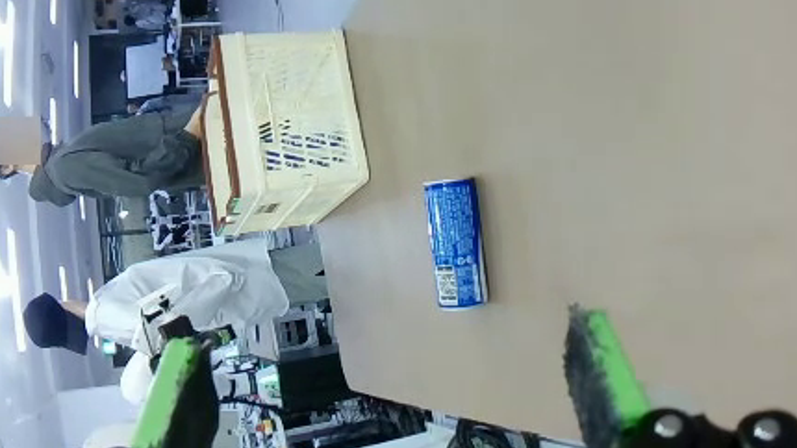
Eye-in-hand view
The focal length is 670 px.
Which of the basket and the can is the camera farther from?
[a] the can [b] the basket
[b] the basket
Give an estimate of the overall length of the can.
[a] 43 mm [b] 234 mm [c] 133 mm [d] 75 mm
[c] 133 mm
